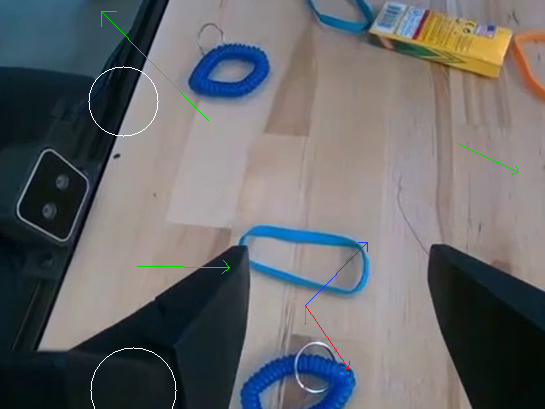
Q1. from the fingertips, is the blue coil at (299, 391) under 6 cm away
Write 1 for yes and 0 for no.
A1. 0

